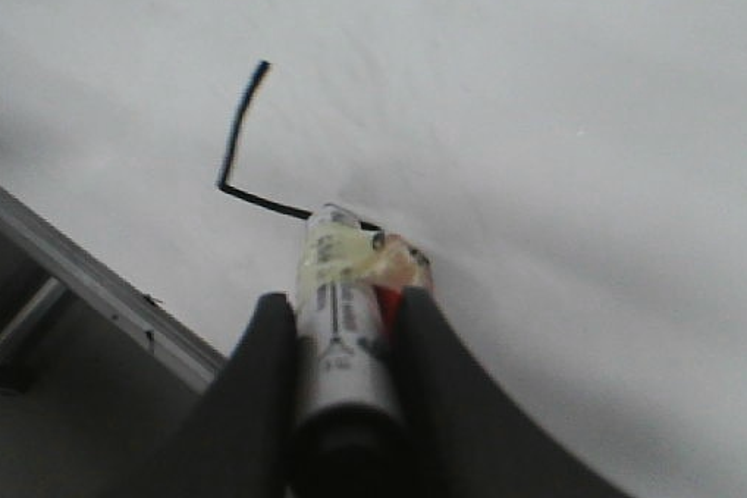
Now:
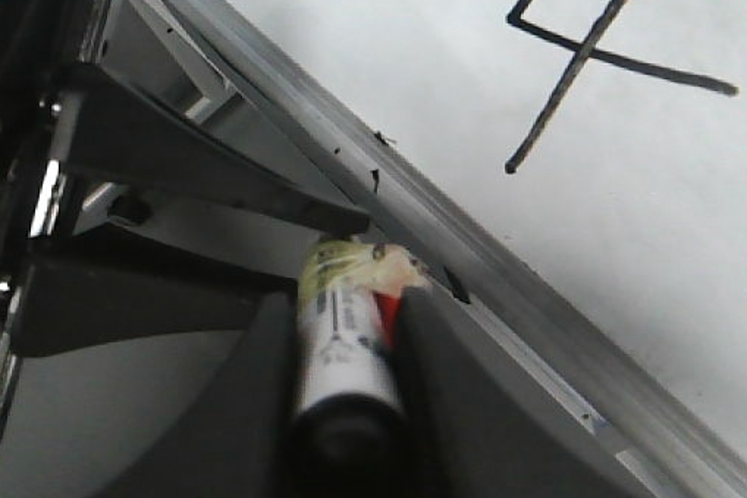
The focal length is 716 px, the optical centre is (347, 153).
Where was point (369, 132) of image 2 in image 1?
[139, 296]
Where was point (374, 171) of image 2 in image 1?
[149, 331]
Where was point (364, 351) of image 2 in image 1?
moved
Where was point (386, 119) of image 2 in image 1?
[152, 282]
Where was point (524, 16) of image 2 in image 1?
[230, 183]
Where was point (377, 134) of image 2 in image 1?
[147, 296]
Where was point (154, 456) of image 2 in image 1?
on the gripper
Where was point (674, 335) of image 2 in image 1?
hidden
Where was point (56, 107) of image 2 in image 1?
moved
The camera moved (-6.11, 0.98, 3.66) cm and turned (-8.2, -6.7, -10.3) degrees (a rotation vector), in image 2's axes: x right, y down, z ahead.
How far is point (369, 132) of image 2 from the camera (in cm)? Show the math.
Match in image 1: (139, 296)
Lens distortion: small
Corrected for the turn = (139, 296) rotated by (8.2, 6.7, 10.3) degrees = (217, 159)
Parallax in x = 217 - 369 = -152 px
Pixels from centre = 217 - 347 = -130 px
Depth = (focal length * move right - pixels from centre * move ahead) / parallax = (716 * (-6.11) - (-130) * 3.66) / (-152) = (-4374.76 - (-475.8)) / (-152) = -3898.96 / (-152) = 25.7 cm
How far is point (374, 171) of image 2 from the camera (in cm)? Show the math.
Match in image 1: (149, 331)
Lens distortion: small
Corrected for the turn = (149, 331) rotated by (8.2, 6.7, 10.3) degrees = (222, 194)
Parallax in x = 222 - 374 = -152 px
Pixels from centre = 222 - 347 = -125 px
Depth = (focal length * move right - pixels from centre * move ahead) / parallax = (716 * (-6.11) - (-125) * 3.66) / (-152) = (-4374.76 - (-457.5)) / (-152) = -3917.26 / (-152) = 25.8 cm
